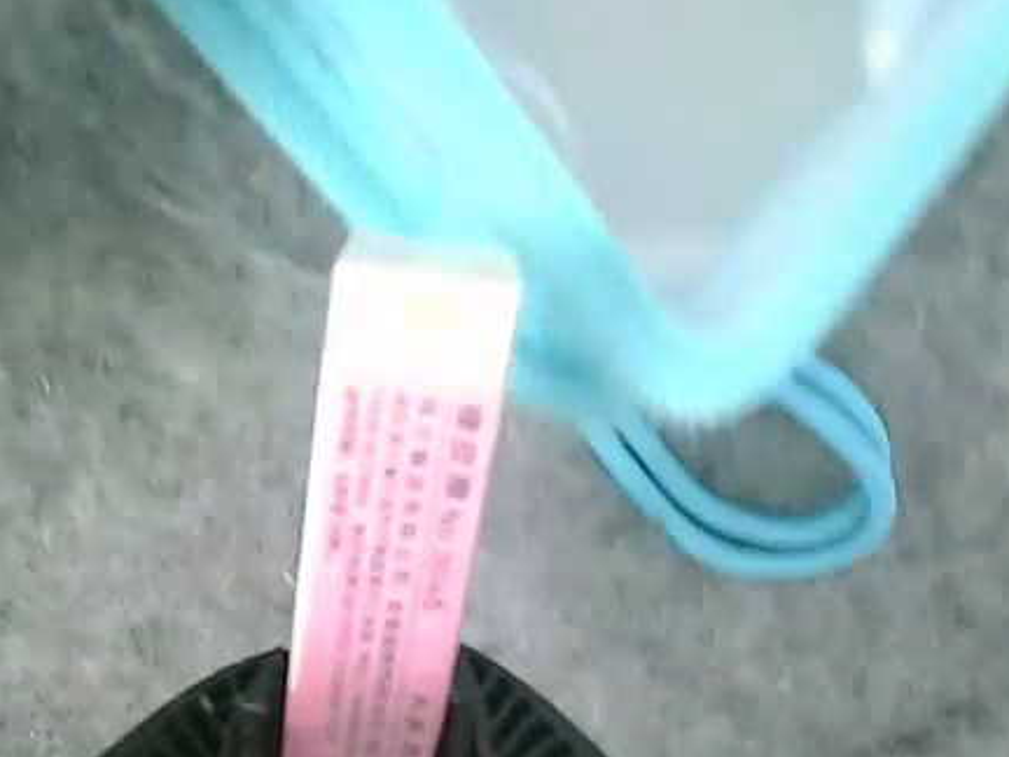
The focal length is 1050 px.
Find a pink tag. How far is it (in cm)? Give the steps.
Pixel: (400, 494)
Endpoints: (302, 529), (474, 553)
Size in pixels = √((474 − 302)² + (553 − 529)²) = 174 px
Real size ≈ 1.9 cm
Distance = focal length × real size / size in pixels = 1050 × 1.9 / 174 = 11.5 cm
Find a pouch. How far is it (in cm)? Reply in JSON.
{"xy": [708, 169], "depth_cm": 20.8}
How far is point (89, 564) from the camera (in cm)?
22.3
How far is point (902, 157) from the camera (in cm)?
20.9
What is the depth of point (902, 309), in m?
0.216
